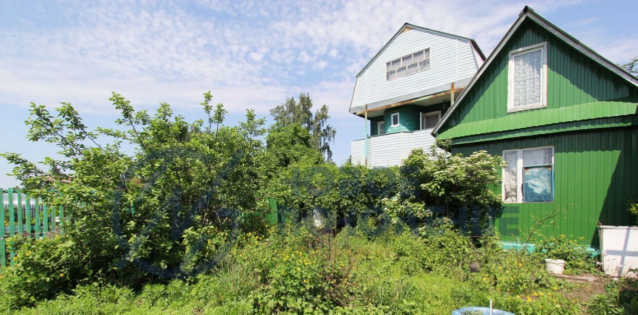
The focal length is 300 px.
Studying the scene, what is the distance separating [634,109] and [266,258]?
793 centimetres

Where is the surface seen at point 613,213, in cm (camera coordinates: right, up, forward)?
(631, -120, 636)

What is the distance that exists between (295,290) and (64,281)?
13.1ft

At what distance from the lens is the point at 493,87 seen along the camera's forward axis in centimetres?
840

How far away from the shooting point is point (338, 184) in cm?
1019

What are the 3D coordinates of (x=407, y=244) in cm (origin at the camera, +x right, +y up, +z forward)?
(213, -210, 714)

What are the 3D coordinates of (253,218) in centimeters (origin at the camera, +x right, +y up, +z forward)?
(-156, -147, 712)

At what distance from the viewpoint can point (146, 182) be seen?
566 centimetres

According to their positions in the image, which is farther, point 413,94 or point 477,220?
point 413,94

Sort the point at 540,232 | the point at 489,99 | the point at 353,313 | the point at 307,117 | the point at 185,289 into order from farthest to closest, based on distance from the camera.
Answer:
the point at 307,117 → the point at 489,99 → the point at 540,232 → the point at 185,289 → the point at 353,313

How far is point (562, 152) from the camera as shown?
7012 mm

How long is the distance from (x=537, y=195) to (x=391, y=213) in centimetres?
362

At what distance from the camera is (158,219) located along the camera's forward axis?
17.4 feet

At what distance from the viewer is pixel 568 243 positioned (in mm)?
6473

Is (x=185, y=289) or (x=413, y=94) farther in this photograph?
(x=413, y=94)

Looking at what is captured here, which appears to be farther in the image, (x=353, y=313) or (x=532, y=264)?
(x=532, y=264)

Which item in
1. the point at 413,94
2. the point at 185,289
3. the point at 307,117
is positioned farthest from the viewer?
the point at 307,117

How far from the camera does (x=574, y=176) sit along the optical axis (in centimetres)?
683

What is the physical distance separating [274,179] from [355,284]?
134 inches

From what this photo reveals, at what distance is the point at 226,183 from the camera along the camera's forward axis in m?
6.39

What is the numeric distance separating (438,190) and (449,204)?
0.71m

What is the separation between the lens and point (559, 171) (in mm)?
7020

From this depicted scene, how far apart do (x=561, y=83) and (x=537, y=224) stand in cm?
353
